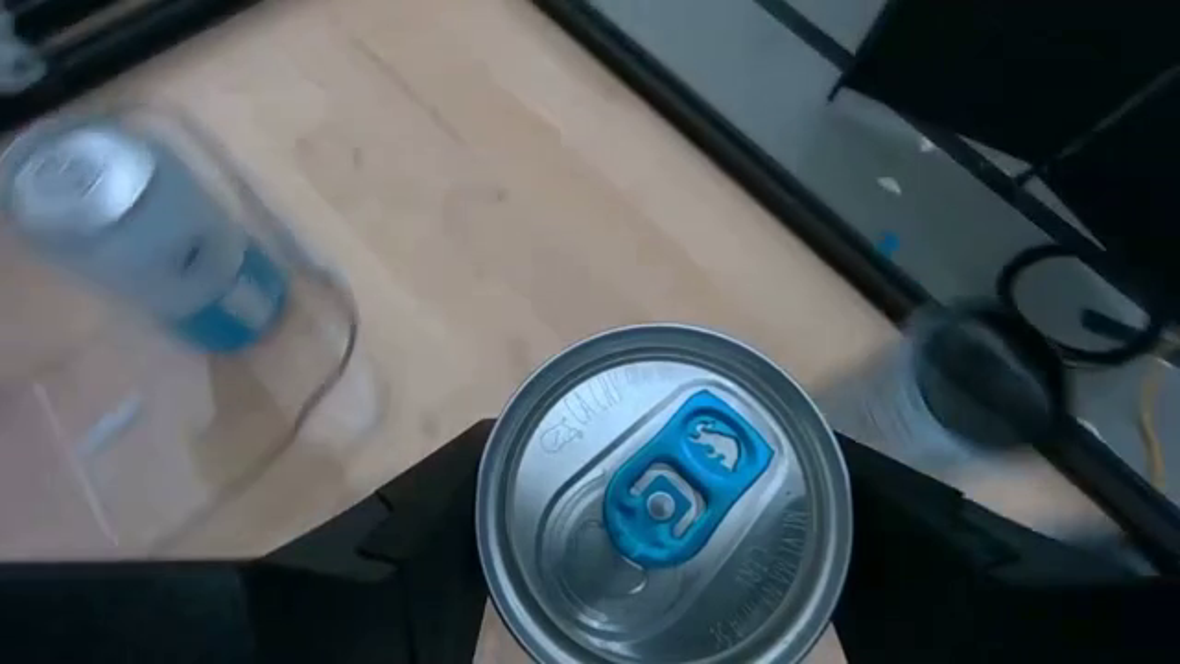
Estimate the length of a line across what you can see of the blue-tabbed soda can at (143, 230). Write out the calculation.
True span ~ 6.0 cm
Edges: (109, 289), (183, 164)
Span in the image = sqrt((183 - 109)**2 + (289 - 164)**2) = 145 px
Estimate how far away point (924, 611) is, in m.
0.07
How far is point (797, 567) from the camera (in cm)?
8.1
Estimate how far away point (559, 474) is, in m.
0.09
